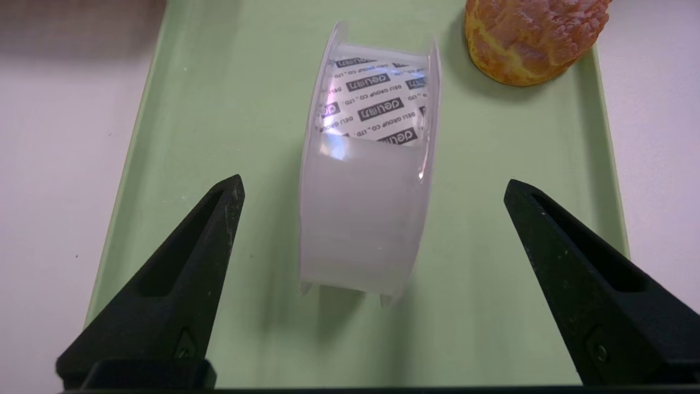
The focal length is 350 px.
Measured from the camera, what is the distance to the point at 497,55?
201mm

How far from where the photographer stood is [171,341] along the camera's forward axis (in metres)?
0.069

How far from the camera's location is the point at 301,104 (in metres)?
0.214

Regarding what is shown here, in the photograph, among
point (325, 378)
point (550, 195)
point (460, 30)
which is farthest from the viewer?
point (460, 30)

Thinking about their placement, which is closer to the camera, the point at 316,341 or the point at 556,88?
the point at 316,341

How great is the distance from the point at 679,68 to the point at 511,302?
0.196 meters

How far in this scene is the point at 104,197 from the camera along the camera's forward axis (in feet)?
0.649

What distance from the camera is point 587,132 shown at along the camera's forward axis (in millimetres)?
210

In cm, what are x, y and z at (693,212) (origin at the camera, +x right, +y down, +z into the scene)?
(19.9, 0.7, 20.2)

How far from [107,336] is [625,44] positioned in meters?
0.313

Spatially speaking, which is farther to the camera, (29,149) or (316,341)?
(29,149)

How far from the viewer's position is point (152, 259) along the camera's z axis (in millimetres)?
83

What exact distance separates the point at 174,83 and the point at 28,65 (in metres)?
0.095

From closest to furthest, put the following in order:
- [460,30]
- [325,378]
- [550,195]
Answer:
1. [325,378]
2. [550,195]
3. [460,30]

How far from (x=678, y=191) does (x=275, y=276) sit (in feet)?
0.779

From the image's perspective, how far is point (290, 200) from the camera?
0.198m

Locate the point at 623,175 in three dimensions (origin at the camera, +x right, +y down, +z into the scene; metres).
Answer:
(0.163, -0.014, 0.208)

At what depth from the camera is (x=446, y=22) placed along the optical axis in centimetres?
23.3

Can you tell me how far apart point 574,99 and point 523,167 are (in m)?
0.059

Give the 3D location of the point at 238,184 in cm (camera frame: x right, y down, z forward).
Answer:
(-3.6, -0.5, 11.5)

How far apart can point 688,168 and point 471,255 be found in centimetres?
14.6

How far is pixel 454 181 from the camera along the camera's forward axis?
0.202 m

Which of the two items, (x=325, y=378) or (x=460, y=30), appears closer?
(x=325, y=378)
